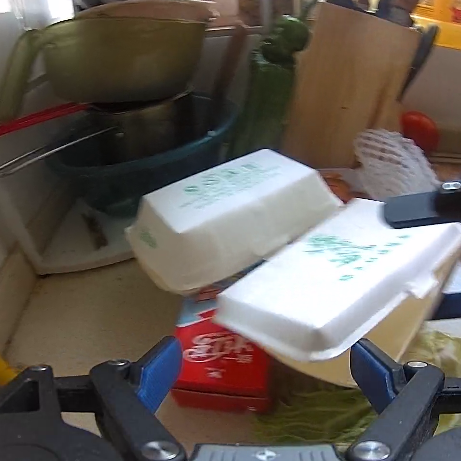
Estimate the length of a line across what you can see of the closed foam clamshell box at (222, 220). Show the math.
Real span ~ 15.4 cm
Opposite edges: (136, 258), (322, 178)
Span in pixels = sqrt((322 - 136)**2 + (258 - 178)**2) = 202 px
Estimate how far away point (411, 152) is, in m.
0.341
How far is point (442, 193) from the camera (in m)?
0.145
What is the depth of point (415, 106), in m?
0.452
